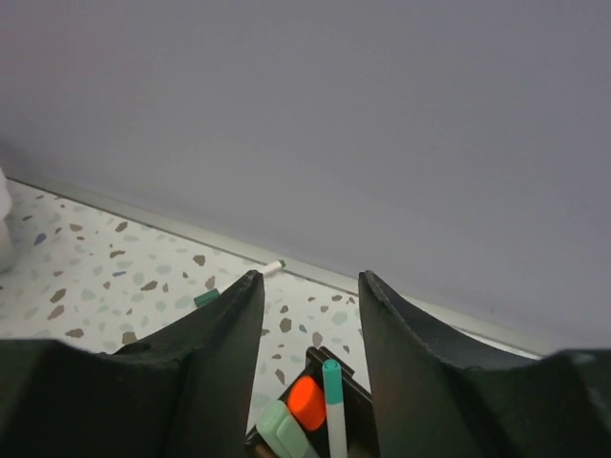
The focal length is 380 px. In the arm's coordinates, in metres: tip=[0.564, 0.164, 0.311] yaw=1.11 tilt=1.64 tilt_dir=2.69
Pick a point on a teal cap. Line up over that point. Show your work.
Teal cap: at (331, 369)
Where the gripper would land: (297, 407)
Error right in the picture ≈ 0.022 m
Error up in the picture ≈ 0.020 m
Picture right, in the arm's axes = (cos(yaw), sin(yaw)) = (cos(1.11), sin(1.11)) = (0.445, 0.896)
Picture up, in the arm's axes = (-sin(yaw), cos(yaw)) = (-0.896, 0.445)
Move = error right × picture right + error up × picture up = 0.022 × (0.445, 0.896) + 0.020 × (-0.896, 0.445) = (-0.008, 0.029) m
New position = tip + move = (0.564, 0.164) + (-0.008, 0.029) = (0.556, 0.193) m
Distance to move = √((-0.008)² + 0.029²) = 0.030 m
Lined up already (within 0.02 m)? 0.030 ≥ 0.02, so no
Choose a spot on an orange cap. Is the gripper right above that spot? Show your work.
Orange cap: at (306, 398)
Where the gripper would land: (297, 407)
Error right in the picture ≈ 0.006 m
Error up in the picture ≈ 0.005 m
Picture right, in the arm's axes = (cos(yaw), sin(yaw)) = (cos(1.11), sin(1.11)) = (0.445, 0.896)
Picture up, in the arm's axes = (-sin(yaw), cos(yaw)) = (-0.896, 0.445)
Move = error right × picture right + error up × picture up = 0.006 × (0.445, 0.896) + 0.005 × (-0.896, 0.445) = (-0.002, 0.008) m
New position = tip + move = (0.564, 0.164) + (-0.002, 0.008) = (0.562, 0.172) m
Distance to move = √((-0.002)² + 0.008²) = 0.008 m
Lined up (within 0.02 m)? 0.008 < 0.02, so yes
